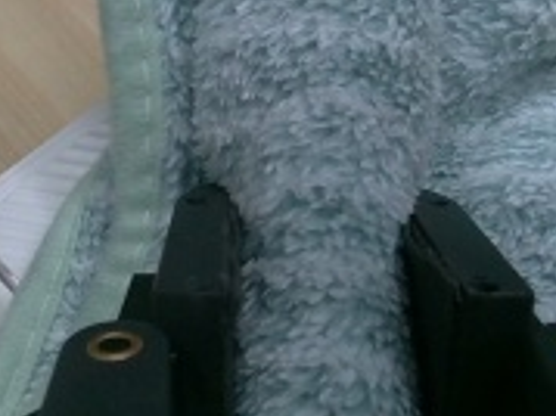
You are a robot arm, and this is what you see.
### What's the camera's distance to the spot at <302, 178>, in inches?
approximately 3.4 in

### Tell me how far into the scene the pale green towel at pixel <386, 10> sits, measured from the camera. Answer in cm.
approximately 9.5 cm

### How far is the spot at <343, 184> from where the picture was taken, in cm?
approximately 8.7 cm

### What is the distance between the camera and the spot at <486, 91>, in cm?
approximately 12.1 cm

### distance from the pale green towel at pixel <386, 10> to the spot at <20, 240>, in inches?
approximately 3.7 in

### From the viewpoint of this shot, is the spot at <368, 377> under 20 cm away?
yes

